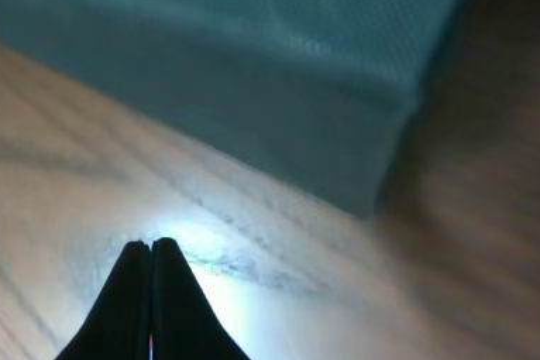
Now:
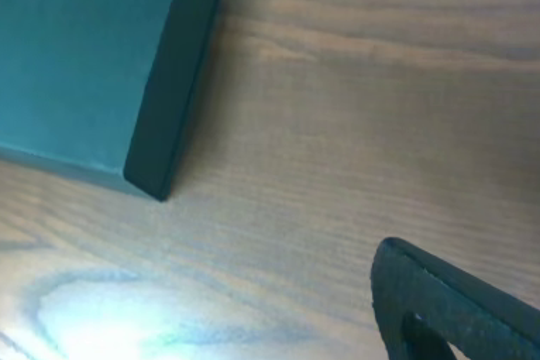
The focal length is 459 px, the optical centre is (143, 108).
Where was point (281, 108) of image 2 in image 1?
out of view
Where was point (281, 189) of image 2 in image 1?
out of view
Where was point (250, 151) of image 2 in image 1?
out of view
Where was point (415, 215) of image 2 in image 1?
out of view
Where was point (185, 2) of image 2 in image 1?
out of view
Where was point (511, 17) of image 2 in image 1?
out of view
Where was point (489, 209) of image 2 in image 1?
out of view
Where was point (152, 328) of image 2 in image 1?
out of view
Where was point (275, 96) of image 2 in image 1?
out of view
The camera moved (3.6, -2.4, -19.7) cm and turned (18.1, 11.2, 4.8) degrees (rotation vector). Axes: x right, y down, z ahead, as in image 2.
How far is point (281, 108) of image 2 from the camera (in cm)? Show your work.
In image 1: out of view, so can't triangulate
Estimated depth ~ 32.8 cm
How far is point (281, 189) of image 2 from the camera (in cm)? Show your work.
In image 1: out of view, so can't triangulate
Estimated depth ~ 30.7 cm
